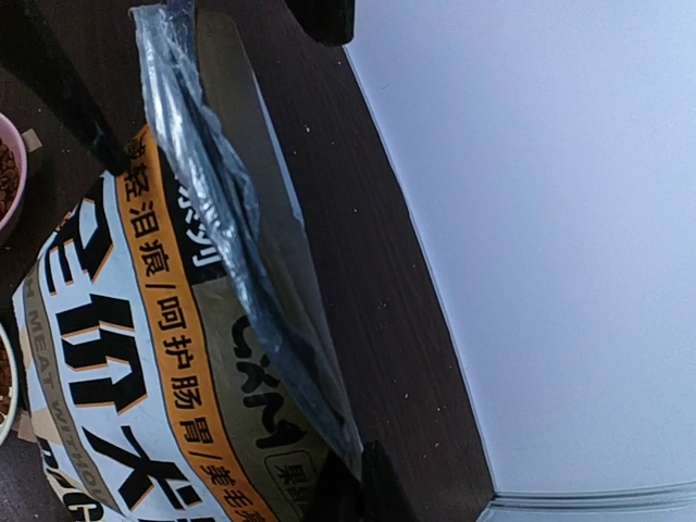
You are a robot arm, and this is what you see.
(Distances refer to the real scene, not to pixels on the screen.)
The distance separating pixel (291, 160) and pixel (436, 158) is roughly 0.269m.
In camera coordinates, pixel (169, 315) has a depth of 0.098m.
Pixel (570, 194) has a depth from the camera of 0.484m.
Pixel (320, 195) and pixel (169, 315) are 0.410m apart.
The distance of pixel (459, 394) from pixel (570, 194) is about 0.382m.
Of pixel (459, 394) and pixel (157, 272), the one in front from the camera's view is pixel (157, 272).
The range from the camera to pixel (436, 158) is 0.614m.
